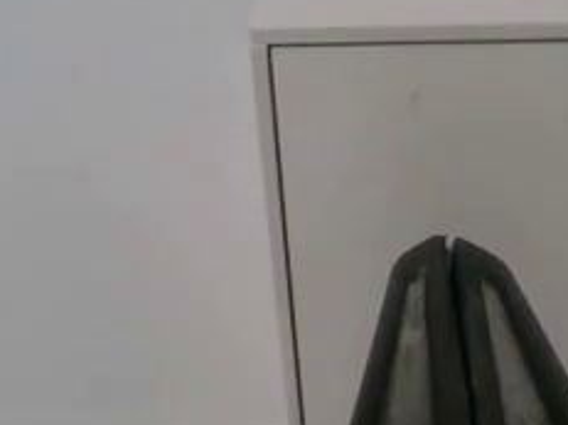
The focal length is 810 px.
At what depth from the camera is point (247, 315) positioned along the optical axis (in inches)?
40.46

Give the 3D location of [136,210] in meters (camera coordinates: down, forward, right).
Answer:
(-0.001, 0.944, -0.163)

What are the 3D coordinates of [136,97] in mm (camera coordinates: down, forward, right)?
(-115, 864, -146)

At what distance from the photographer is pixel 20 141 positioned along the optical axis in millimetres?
902

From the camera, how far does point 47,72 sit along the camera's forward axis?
855mm

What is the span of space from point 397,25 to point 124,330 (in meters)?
0.676

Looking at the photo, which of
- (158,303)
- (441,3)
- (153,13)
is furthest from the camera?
(158,303)

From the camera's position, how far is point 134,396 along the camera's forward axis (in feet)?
3.680

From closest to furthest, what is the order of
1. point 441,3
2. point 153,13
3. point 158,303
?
point 441,3 < point 153,13 < point 158,303

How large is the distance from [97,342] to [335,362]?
505 millimetres

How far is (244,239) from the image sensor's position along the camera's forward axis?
3.152 ft

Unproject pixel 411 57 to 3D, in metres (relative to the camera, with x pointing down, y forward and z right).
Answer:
(-0.094, 0.499, 0.079)

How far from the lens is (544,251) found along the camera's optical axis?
1.919 feet

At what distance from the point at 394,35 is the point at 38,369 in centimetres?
78.1

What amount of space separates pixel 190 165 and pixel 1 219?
23.0 centimetres

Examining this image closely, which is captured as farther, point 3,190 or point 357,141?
point 3,190

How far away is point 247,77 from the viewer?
0.829m

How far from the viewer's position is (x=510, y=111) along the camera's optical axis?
51.9 cm

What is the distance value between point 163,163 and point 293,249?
362mm

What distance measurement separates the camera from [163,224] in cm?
95.3

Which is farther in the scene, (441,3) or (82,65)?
(82,65)

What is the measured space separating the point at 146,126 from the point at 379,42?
433mm
